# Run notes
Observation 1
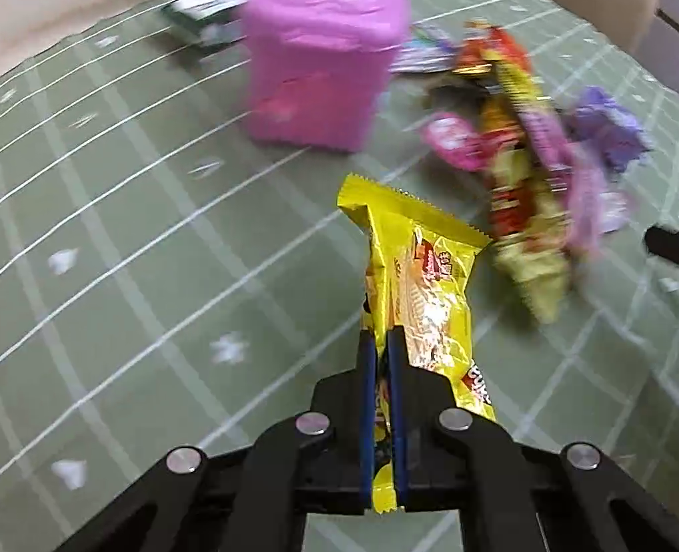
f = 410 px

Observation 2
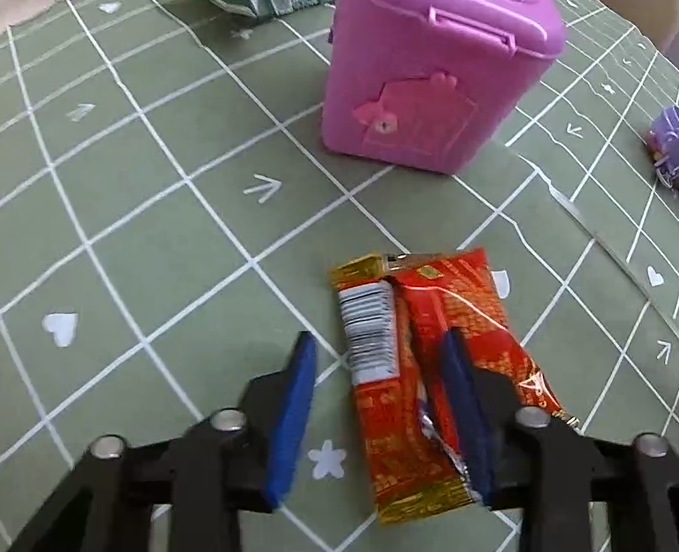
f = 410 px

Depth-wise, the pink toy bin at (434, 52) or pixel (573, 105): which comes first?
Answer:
pink toy bin at (434, 52)
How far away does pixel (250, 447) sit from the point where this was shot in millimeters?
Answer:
74
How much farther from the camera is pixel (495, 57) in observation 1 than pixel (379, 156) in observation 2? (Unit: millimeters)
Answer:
74
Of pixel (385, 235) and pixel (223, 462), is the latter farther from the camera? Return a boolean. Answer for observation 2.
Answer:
False
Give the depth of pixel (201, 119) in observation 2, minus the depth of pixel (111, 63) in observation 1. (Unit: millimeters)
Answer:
-82
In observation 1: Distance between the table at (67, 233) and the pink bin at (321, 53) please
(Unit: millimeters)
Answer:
166
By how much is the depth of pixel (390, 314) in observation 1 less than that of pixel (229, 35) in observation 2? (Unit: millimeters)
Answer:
63
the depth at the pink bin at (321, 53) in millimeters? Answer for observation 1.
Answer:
165
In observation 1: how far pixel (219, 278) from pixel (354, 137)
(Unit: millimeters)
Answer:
110
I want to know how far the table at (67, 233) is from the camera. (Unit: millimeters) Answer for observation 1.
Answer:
192
